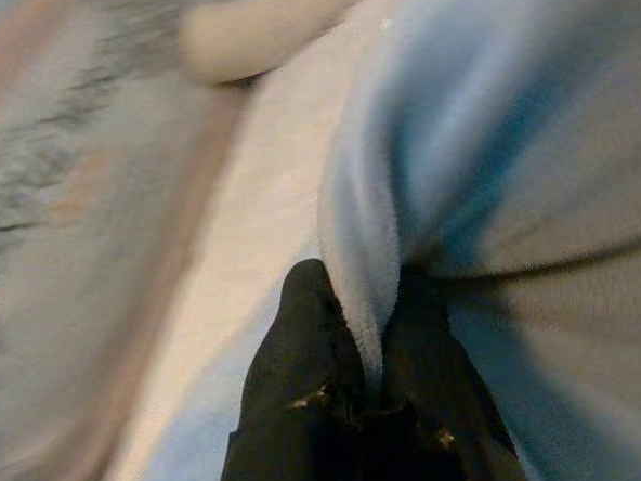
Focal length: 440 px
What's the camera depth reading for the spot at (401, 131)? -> 2.7 inches
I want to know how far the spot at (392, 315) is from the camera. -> 2.7 inches
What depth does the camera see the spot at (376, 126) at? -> 2.7 inches
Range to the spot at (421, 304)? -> 2.8 inches
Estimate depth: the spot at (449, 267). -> 3.3 inches
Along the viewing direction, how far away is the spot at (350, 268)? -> 2.7 inches
